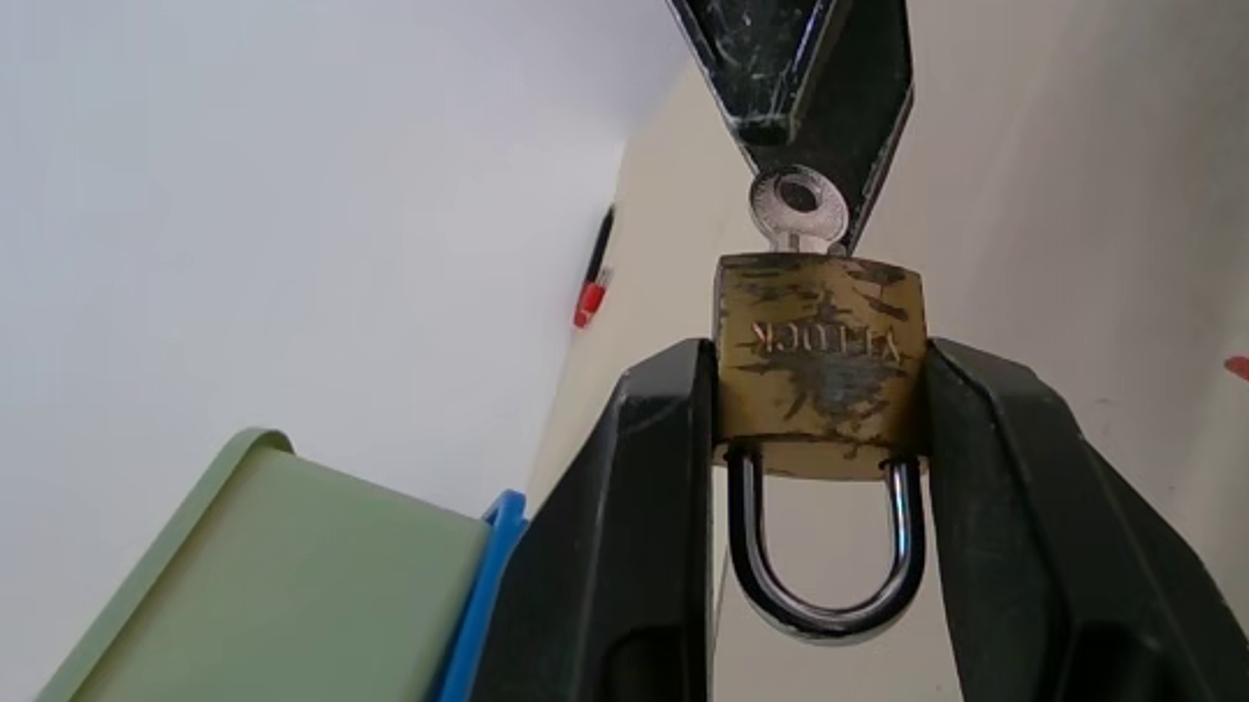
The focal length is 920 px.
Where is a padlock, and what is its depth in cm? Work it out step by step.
Position in the image: (821, 334)
Edge pixels: (820, 256), (820, 638)
Span in the image = 638 - 256 = 382 px
Physical span: about 3.9 cm
Depth = focal length * physical span / span in the image = 920 * 3.9 / 382 = 9.4 cm
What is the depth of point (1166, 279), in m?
0.194
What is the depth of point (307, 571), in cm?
43.5
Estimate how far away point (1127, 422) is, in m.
0.188
